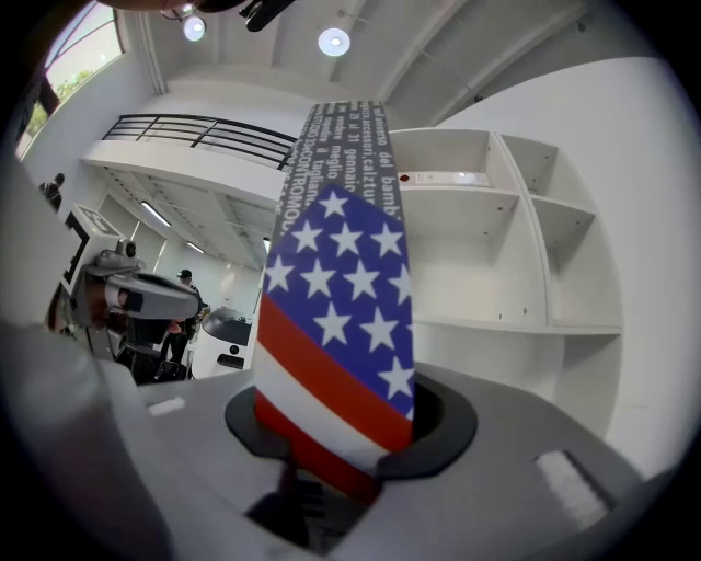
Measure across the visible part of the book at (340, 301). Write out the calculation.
True size: about 5.3 cm
Endpoints: (261, 301), (410, 301)
Size in pixels = 410 - 261 = 149 px
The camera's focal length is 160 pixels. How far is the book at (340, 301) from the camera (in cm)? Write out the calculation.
Distance from the camera = focal length * true size / size in pixels = 160 * 5.3 / 149 = 5.7 cm
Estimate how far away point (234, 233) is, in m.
3.063
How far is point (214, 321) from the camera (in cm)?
79.9
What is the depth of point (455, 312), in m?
0.477
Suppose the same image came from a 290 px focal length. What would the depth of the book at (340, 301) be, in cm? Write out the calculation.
Distance from the camera = focal length * true size / size in pixels = 290 * 5.3 / 149 = 10.3 cm
